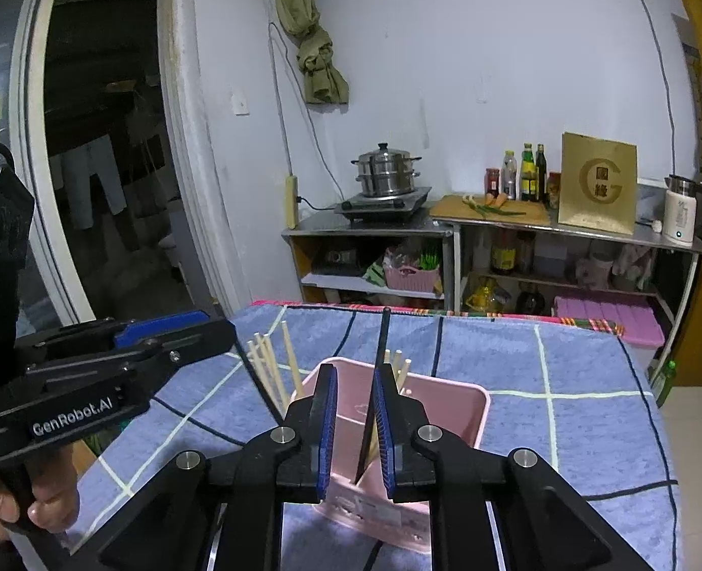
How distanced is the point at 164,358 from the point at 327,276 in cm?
135.5

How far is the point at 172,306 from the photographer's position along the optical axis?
239.6 centimetres

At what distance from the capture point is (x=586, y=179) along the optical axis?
29.29 inches

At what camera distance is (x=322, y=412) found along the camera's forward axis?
0.09 m

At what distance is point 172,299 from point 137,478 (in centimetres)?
263.1

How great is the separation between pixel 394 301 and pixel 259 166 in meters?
0.89

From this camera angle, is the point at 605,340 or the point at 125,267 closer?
the point at 605,340

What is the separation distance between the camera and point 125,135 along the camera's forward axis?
83.45 inches

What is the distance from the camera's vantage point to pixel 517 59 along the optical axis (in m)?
0.97

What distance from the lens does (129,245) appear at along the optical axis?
109.63 inches

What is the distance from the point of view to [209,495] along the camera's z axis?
2.31 inches

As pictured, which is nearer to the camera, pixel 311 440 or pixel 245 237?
pixel 311 440

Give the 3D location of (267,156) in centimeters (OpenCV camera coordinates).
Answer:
(-35.4, -55.0, 121.2)

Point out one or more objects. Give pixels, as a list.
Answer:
- black chopstick [370,409]

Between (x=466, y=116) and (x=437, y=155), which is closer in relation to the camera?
(x=466, y=116)

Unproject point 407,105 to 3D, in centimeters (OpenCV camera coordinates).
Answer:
(27.4, -87.9, 132.4)

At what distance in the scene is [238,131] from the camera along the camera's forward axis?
107.1 centimetres

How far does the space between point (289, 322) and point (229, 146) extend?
2.762 ft
